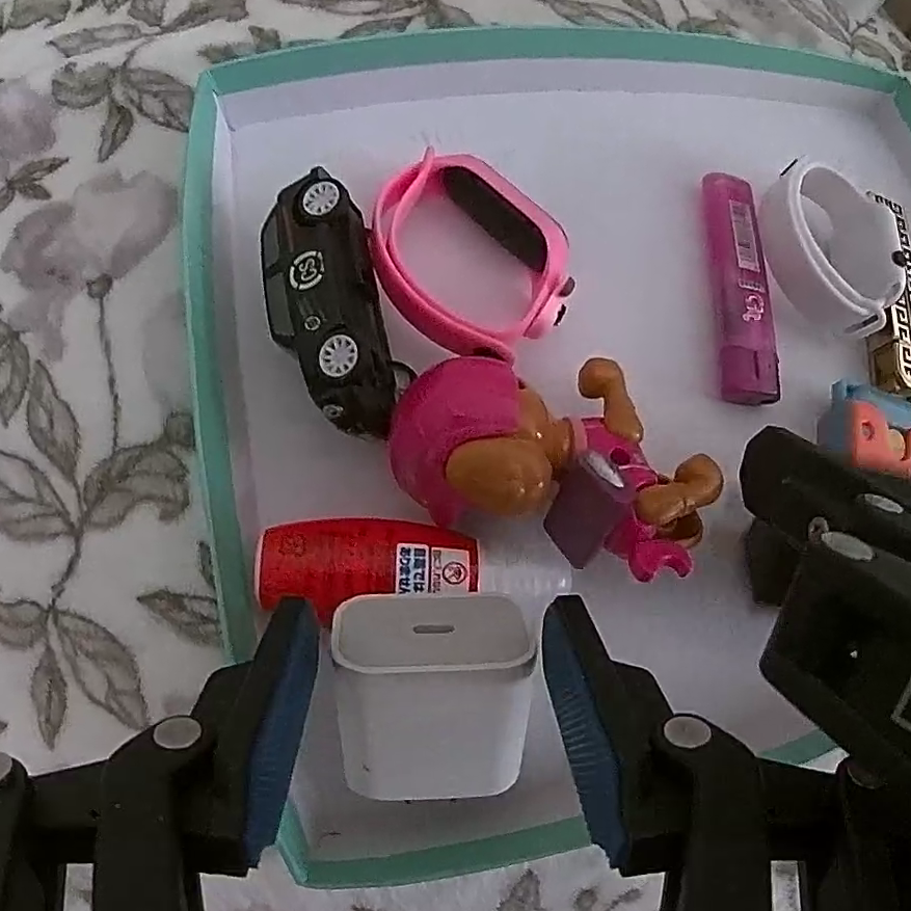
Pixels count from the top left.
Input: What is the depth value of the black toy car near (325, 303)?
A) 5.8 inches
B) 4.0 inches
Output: A) 5.8 inches
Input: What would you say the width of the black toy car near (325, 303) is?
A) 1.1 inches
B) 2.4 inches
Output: A) 1.1 inches
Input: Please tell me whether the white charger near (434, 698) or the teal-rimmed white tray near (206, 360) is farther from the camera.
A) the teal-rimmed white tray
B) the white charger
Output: A) the teal-rimmed white tray
